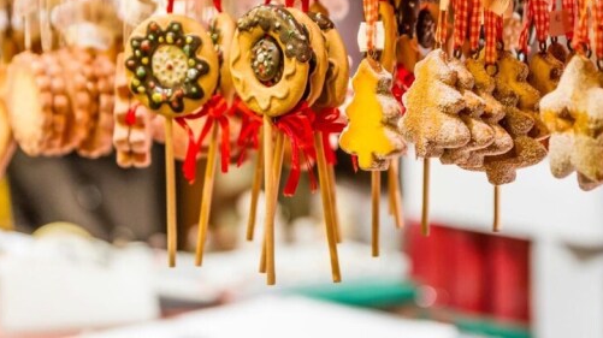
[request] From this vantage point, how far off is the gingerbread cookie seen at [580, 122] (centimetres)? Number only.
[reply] 95.9
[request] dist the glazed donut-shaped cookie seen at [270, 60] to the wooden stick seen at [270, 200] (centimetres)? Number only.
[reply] 8.9
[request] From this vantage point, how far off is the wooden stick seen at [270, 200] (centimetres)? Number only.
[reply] 108.5
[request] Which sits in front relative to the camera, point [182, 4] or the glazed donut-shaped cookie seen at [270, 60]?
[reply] glazed donut-shaped cookie seen at [270, 60]
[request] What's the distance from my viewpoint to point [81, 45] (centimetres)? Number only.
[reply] 136.5
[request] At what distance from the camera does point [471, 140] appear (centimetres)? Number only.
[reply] 101.3
